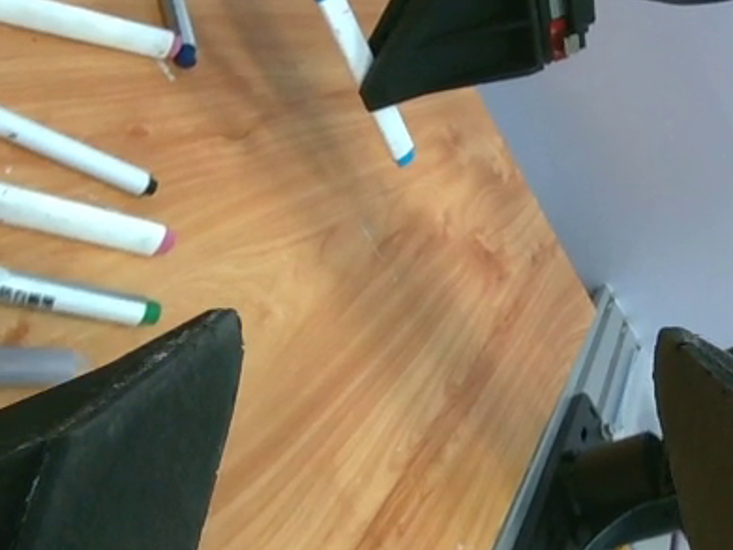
The distance from the camera to point x=711, y=535 is 4.4 in.
The distance from the camera to point x=372, y=549 is 12.6 in.
The distance from the camera to point x=488, y=543 is 15.3 in.
The distance from the camera to point x=563, y=291 is 24.6 in.
The distance from the camera to point x=516, y=256 is 22.6 in.
The distance from the camera to point x=638, y=368 is 27.4 in.
The camera is separated from point x=537, y=239 by 24.6 in.
